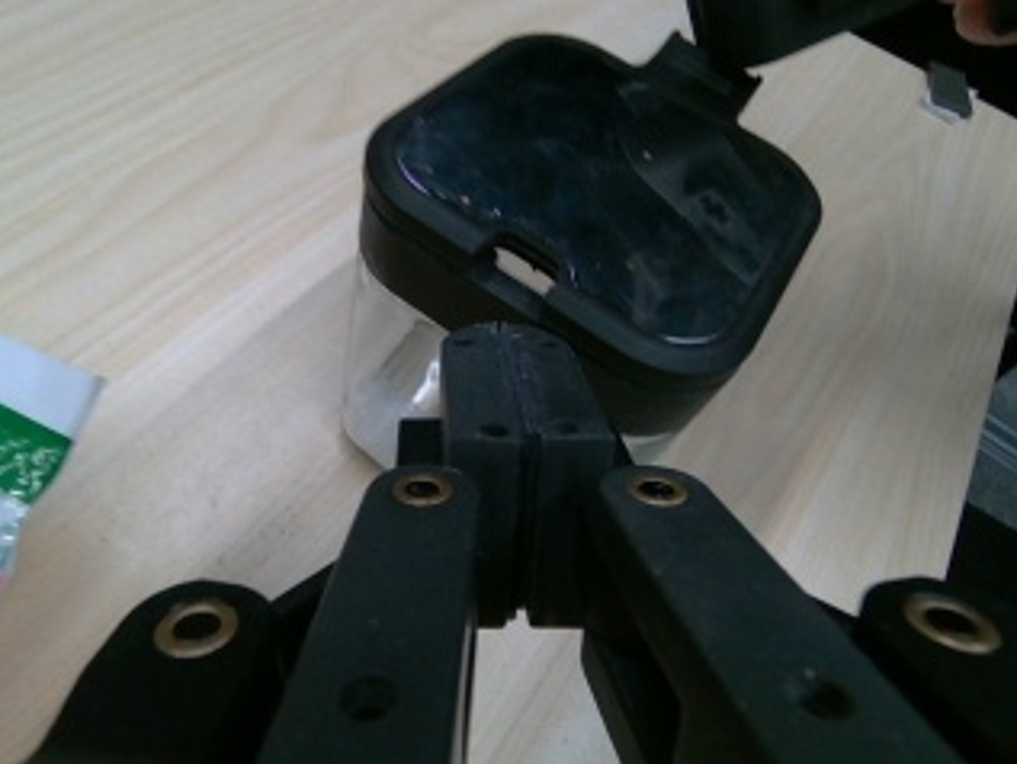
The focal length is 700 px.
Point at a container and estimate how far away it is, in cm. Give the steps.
Location: (575, 242)
Edges: (420, 97), (774, 306)
Span in pixels = √((774 − 420)² + (306 − 97)²) = 411 px
Actual span ≈ 7.4 cm
Depth = focal length × actual span ÷ span in pixels = 700 × 7.4 ÷ 411 = 12.6 cm
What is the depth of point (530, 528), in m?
0.08
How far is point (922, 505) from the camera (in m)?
0.21
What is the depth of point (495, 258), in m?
0.12
